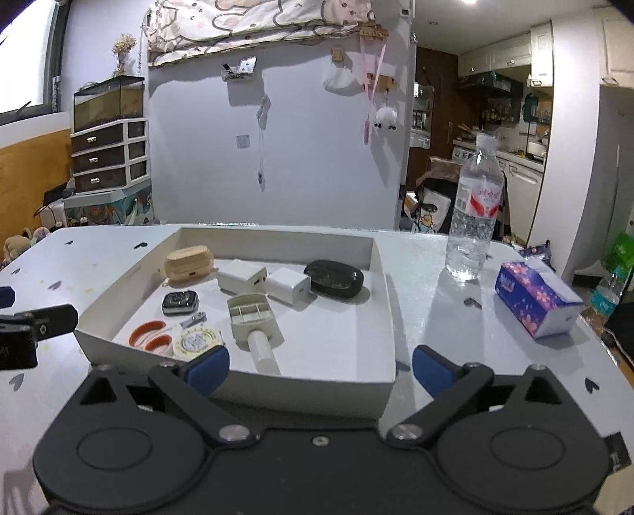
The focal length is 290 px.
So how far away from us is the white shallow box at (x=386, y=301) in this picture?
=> 278 mm
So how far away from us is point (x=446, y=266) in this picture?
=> 437 mm
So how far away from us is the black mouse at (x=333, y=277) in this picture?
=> 358 mm
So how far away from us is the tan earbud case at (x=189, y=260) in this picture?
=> 370 mm
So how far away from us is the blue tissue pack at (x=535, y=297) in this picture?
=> 290 mm
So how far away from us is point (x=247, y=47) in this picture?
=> 838 mm
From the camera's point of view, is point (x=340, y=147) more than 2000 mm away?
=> nope
